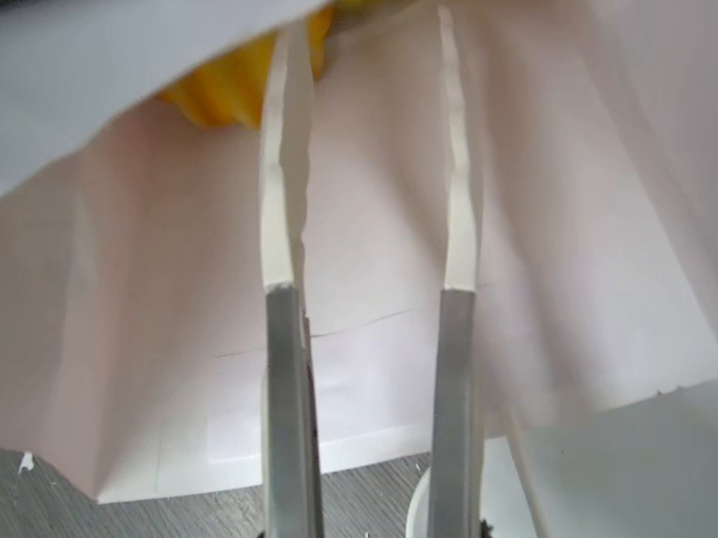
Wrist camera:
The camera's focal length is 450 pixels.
The camera is separated from pixel (683, 506) by 15 centimetres.
Between pixel (187, 29) and pixel (634, 472), the nearer to the camera turns out to be pixel (187, 29).
When pixel (477, 464) and pixel (703, 479) are compared by distance to the camera, the closer is pixel (477, 464).
Pixel (26, 93) has a depth from the camera of 7 centimetres.
The distance separating pixel (634, 472) and pixel (477, 464) is roughly 12 centimetres.
Going straight from pixel (26, 93) to pixel (703, 479) covers 22 centimetres.
From the lens, pixel (75, 132) is about 9 centimetres away.
